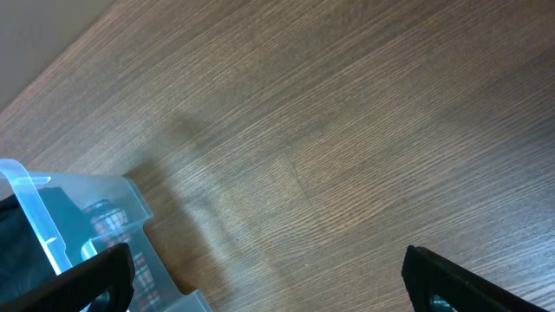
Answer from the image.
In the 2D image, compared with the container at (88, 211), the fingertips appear lower.
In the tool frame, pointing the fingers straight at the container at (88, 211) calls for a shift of 19 cm left and 10 cm down.
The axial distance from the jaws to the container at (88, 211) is 16 cm.
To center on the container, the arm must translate left.
